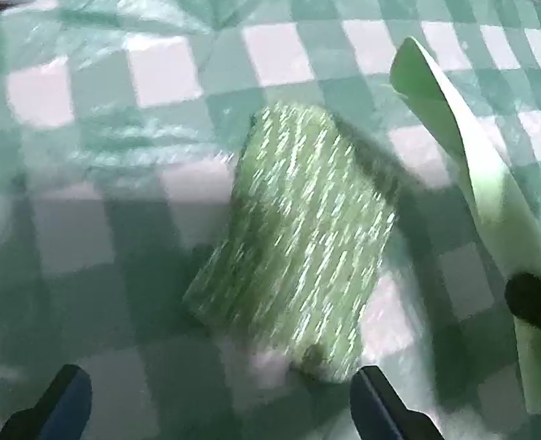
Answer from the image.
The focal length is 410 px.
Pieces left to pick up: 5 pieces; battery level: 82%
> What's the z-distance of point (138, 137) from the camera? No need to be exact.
Roughly 168 mm
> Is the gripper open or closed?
The gripper is open.
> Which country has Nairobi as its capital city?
Kenya
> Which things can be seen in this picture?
Crinkled green piece, pale green strip, checked covering, dark gripper tips
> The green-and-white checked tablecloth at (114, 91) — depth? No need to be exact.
Roughly 170 mm
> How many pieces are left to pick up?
There are 5 pieces left to pick up.
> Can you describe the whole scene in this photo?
A crinkled, pale green piece of material lies on a surface with a green and white checked pattern. Another pale green strip is at the right, and dark gripper tips show at the edges. The picture is somewhat blurry.
